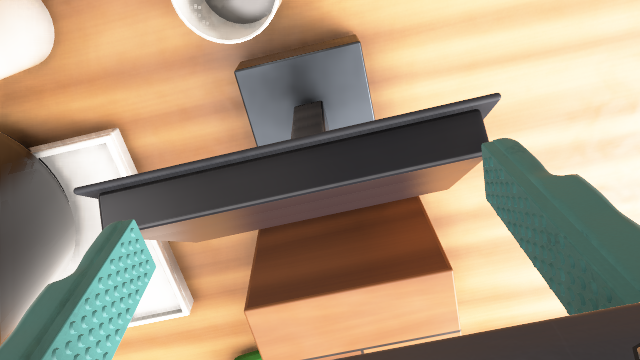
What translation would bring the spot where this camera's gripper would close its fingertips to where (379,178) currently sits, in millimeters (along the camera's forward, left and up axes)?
(22, -25, 10)

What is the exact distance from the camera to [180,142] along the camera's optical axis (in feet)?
1.396

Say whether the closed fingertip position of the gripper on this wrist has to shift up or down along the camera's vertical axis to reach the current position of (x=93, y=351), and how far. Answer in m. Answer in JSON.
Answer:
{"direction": "down", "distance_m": 0.033}

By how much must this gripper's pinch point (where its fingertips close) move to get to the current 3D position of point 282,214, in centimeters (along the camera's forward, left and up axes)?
(7.0, 1.4, -0.7)

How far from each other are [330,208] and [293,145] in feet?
0.232

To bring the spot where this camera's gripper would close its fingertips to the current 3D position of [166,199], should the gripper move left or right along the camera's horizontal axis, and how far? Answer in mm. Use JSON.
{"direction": "left", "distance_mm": 55}

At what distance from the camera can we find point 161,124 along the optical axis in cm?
41.8

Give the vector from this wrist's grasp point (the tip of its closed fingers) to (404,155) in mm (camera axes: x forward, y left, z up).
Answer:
(21, -34, 18)

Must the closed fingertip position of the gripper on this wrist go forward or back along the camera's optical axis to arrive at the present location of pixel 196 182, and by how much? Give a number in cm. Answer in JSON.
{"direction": "forward", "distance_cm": 2.8}

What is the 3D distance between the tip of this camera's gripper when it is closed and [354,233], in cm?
27.1

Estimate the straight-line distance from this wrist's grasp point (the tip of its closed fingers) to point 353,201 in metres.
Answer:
0.079

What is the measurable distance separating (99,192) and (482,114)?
0.501 ft

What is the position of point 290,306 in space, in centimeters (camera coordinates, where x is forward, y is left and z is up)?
(35.6, 2.2, -9.5)

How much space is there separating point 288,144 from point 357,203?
7.7 cm

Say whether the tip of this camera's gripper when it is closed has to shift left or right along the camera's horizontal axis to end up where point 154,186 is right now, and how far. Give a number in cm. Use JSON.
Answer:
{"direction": "left", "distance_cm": 6.0}

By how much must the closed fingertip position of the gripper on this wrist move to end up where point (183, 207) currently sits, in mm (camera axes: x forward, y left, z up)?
(27, 48, -1)

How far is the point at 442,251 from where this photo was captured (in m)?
0.367

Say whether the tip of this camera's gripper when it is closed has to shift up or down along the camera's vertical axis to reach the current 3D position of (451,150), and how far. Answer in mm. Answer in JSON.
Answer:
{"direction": "up", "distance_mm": 20}

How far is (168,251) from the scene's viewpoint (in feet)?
1.524

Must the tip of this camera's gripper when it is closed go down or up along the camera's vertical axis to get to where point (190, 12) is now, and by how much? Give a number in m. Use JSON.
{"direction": "up", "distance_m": 0.122}
